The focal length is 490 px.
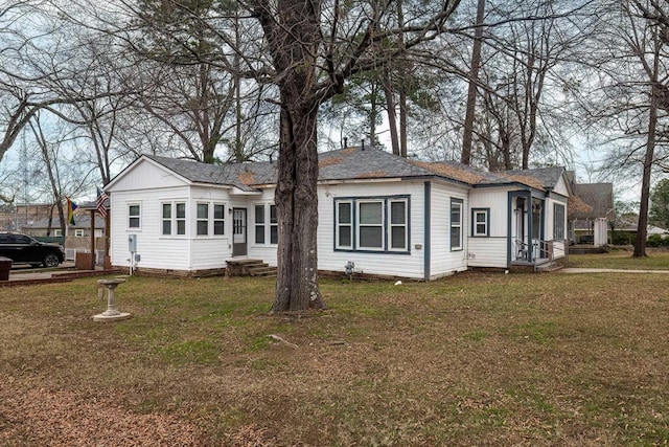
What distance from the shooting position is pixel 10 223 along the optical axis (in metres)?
67.2

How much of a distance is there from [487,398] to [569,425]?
2.50ft

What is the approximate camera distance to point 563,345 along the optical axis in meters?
6.28

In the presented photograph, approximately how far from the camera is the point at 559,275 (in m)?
14.8

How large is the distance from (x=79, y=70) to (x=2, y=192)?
15533mm

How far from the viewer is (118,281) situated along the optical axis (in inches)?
345

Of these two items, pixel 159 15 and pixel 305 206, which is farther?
pixel 305 206

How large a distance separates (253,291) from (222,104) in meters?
6.58

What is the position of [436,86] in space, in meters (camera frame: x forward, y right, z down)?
(7.00, 1.47, -1.97)

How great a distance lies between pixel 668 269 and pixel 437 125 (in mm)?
14393

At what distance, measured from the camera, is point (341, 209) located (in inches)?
594

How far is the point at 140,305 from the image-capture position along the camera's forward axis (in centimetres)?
1020

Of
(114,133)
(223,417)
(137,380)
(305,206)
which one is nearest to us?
(223,417)

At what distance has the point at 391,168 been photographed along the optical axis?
47.8ft

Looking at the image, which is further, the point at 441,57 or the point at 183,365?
the point at 441,57

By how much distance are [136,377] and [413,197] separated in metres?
9.84

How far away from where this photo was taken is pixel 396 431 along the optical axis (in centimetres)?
382

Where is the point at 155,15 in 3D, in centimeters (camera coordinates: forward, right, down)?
(638, -235, -273)

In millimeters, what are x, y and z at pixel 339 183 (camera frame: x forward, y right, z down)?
(14820, 143, -1212)

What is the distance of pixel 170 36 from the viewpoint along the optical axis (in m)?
6.14

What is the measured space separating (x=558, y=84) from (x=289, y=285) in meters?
5.03

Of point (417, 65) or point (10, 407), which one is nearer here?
point (10, 407)

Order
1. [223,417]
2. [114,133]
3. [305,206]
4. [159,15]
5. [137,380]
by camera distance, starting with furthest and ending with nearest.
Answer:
[114,133] > [305,206] > [159,15] > [137,380] > [223,417]
